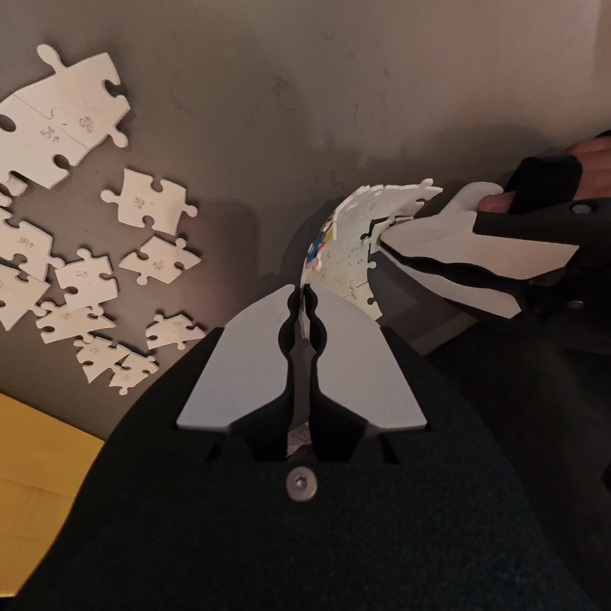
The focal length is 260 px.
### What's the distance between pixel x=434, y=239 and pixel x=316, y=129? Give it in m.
0.086 m.

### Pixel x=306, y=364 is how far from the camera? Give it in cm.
24.8 cm.

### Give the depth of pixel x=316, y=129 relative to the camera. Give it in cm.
13.3 cm.

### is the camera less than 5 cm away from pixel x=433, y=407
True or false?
False.

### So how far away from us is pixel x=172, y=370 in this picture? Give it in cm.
7.8 cm.

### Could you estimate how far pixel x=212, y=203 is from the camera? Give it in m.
0.141 m.

